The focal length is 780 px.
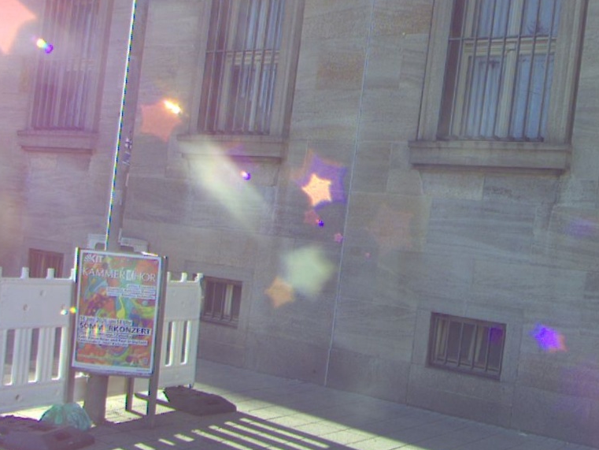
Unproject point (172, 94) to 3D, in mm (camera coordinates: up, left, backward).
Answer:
(1577, 1567, -10257)

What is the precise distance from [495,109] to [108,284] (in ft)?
13.6

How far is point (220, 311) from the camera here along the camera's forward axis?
9.82m

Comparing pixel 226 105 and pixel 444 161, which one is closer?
pixel 444 161

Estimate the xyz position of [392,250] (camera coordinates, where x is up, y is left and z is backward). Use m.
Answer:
(-0.25, -0.97, -7.99)

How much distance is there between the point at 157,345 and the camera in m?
5.95

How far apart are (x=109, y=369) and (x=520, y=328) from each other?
143 inches

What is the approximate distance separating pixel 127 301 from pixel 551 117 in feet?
13.3

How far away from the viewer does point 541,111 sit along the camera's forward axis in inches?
283

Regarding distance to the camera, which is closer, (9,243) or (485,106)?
(485,106)

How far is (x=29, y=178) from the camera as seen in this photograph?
11977 mm

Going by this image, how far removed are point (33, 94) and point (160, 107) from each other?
2.66m

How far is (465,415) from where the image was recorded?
7.24m

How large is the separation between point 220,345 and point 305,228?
1780 millimetres

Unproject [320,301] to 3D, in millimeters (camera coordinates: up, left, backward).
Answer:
(-805, -242, -8501)

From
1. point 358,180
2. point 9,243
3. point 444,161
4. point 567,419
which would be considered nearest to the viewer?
point 567,419

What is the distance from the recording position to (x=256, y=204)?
921cm

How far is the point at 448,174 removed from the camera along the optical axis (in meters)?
7.70

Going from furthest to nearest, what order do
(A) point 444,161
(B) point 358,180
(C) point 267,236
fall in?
(C) point 267,236
(B) point 358,180
(A) point 444,161

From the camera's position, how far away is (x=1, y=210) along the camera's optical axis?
1238 cm

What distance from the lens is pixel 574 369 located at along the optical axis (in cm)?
667

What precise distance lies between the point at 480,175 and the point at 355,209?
4.86 ft

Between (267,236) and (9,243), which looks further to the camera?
(9,243)
